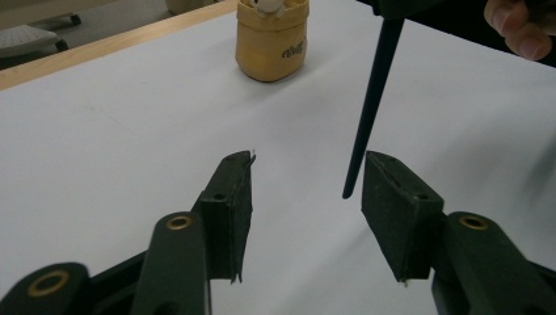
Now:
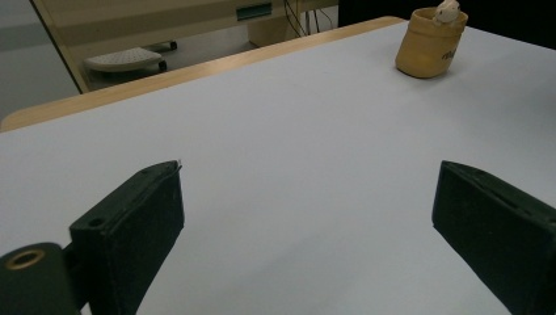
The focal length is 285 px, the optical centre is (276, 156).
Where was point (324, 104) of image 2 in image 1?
[120, 138]
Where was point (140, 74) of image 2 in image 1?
[34, 58]
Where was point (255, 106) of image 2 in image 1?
[16, 153]
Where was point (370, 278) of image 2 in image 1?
out of view
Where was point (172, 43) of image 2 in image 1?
[73, 17]
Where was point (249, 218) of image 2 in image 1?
out of view
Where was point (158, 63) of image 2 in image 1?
[54, 44]
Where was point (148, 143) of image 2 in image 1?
out of view
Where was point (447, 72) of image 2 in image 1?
[302, 69]
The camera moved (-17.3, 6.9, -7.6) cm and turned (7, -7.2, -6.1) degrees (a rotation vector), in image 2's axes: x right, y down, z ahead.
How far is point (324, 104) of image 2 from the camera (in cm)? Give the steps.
In image 1: (120, 138)
Lens distortion: small
Without the rotation = (120, 138) rotated by (-7, 7.2, 6.1) degrees = (165, 159)
Parallax in x = 165 - 324 = -159 px
Pixels from centre = 165 - 276 = -111 px
Depth = (focal length * move right - pixels from centre * move ahead) / parallax = (285 * (-17.3) - (-111) * (-7.6)) / (-159) = (-4930.5 - 843.6) / (-159) = -5774.1 / (-159) = 36.3 cm
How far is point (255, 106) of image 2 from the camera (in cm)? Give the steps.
In image 1: (16, 153)
Lens distortion: small
Without the rotation = (16, 153) rotated by (-7, 7.2, 6.1) degrees = (75, 163)
Parallax in x = 75 - 255 = -180 px
Pixels from centre = 75 - 276 = -201 px
Depth = (focal length * move right - pixels from centre * move ahead) / parallax = (285 * (-17.3) - (-201) * (-7.6)) / (-180) = (-4930.5 - 1527.6) / (-180) = -6458.1 / (-180) = 35.9 cm
